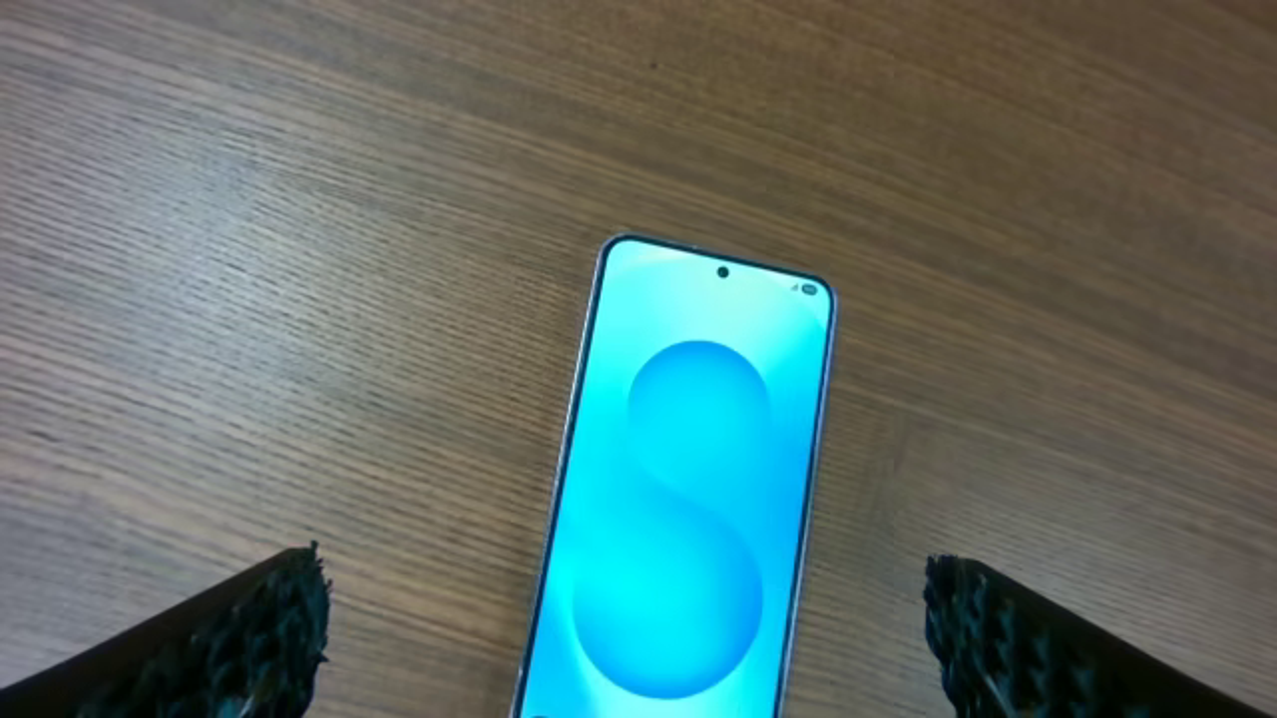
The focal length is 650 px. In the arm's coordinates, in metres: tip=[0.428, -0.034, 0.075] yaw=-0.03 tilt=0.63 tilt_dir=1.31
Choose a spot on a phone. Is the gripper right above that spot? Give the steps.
Phone: at (687, 497)
Where the gripper would land: (588, 532)
Gap right in the picture ≈ 0.027 m
Gap up in the picture ≈ 0.009 m
Picture right, in the arm's axes = (cos(yaw), sin(yaw)) = (cos(-0.03), sin(-0.03)) = (1.000, -0.030)
Picture up, in the arm's axes = (-sin(yaw), cos(yaw)) = (0.030, 1.000)
Move = gap right * picture right + gap up * picture up = 0.027 * (1.000, -0.030) + 0.009 * (0.030, 1.000) = (0.027, 0.008) m
New position = tip + move = (0.428, -0.034) + (0.027, 0.008) = (0.455, -0.026) m
Distance to move = sqrt(0.027^2 + 0.008^2) = 0.028 m
Lined up (within 0.02 m)? 0.028 >= 0.02, so no
